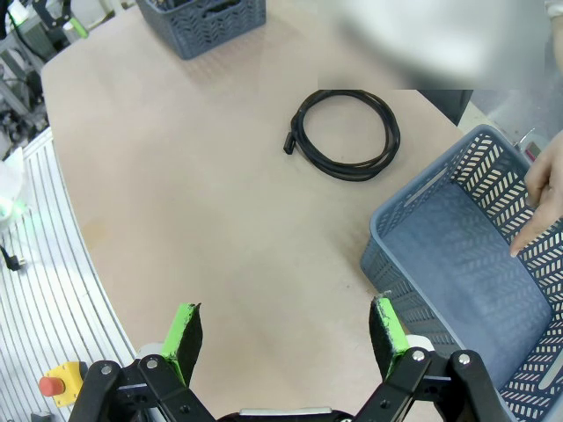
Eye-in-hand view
Of pixel 485,234 and pixel 107,124, the one farther from the camera is pixel 107,124.
Ranking pixel 415,287 and pixel 416,160 by depth, the farther comes out as pixel 416,160.
The estimated distance from pixel 321,158 to pixel 184,287 is twenty-five centimetres.
Straight-line distance, pixel 415,287 to pixel 485,234: twenty-two centimetres.
Comparing pixel 253,129 with pixel 184,287, the nearer to the camera is pixel 184,287.
Along the camera's viewing axis, pixel 321,158 is forty-four centimetres out.
